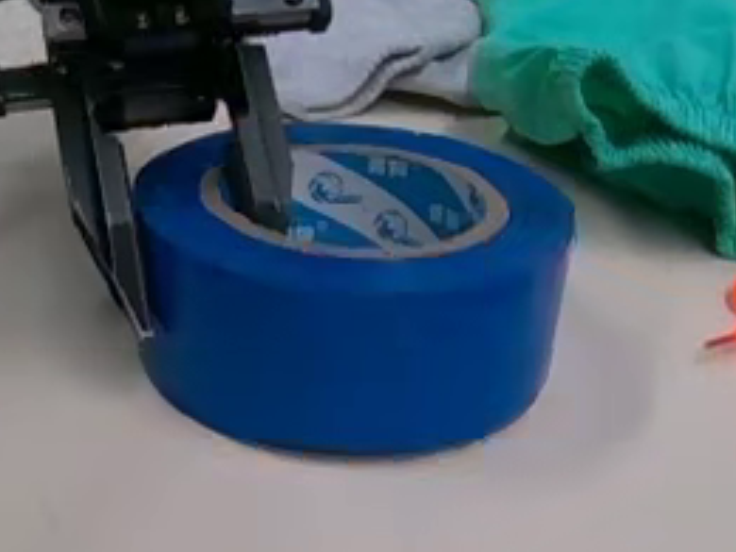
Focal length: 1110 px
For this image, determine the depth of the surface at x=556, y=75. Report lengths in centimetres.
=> 40.7
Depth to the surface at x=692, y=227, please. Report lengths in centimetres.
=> 39.3
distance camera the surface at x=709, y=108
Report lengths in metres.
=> 0.394
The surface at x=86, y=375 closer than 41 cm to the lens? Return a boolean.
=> True
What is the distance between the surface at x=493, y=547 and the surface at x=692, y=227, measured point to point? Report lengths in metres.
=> 0.198
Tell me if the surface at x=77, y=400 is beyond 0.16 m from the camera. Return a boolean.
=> True
